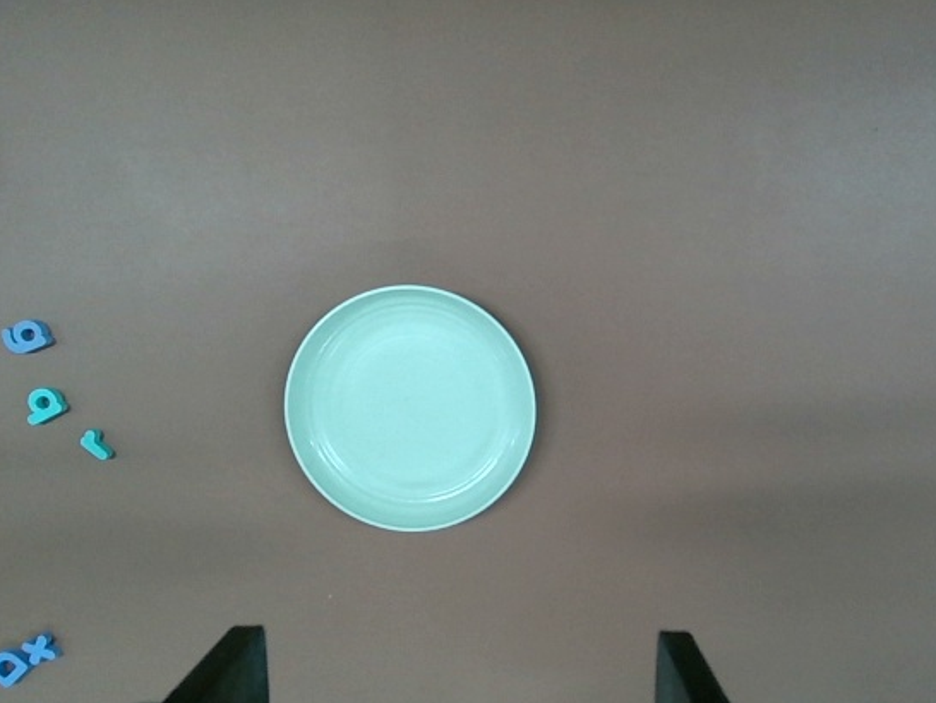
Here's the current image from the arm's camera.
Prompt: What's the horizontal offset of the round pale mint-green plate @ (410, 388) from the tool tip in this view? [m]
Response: 0.068 m to the left

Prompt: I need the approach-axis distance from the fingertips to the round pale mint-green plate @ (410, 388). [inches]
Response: About 15.1 in

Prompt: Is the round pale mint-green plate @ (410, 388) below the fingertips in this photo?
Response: No

